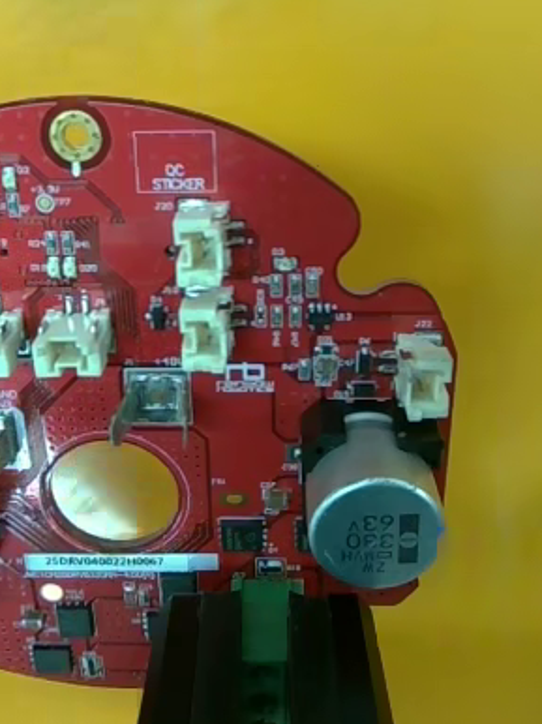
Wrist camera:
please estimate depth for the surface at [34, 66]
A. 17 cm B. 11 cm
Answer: B
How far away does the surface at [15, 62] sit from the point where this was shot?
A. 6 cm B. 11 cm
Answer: B
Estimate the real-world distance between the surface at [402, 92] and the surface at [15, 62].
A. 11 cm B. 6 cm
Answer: B
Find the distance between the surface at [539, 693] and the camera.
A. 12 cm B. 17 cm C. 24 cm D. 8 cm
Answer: B
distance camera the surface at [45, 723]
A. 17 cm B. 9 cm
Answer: A
